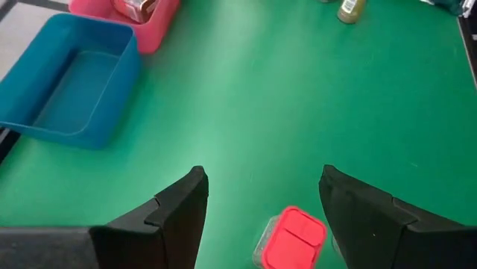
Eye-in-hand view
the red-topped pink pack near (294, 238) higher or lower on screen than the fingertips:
lower
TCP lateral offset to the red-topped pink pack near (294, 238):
4.1cm to the right
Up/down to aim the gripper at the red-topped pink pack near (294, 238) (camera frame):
down
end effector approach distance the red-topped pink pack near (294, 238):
8.8cm
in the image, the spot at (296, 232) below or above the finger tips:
below
